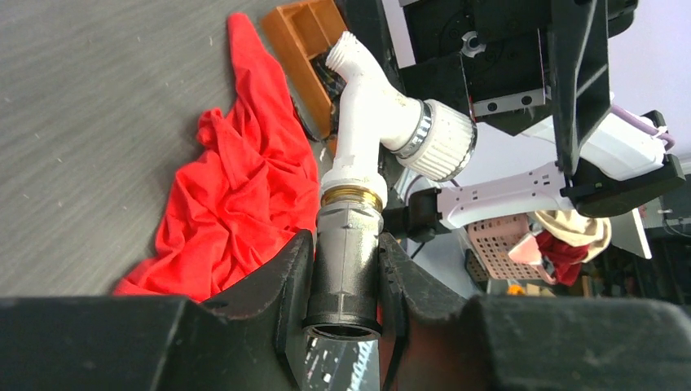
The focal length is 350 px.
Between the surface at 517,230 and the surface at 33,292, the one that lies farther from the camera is the surface at 517,230.
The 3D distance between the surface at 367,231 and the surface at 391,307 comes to 5.1 centimetres.
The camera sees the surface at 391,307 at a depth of 7.3 centimetres.
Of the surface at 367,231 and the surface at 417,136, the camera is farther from the surface at 417,136.
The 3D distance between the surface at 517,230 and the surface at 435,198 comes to 45.6 centimetres.
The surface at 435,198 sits 61.8 centimetres from the camera.
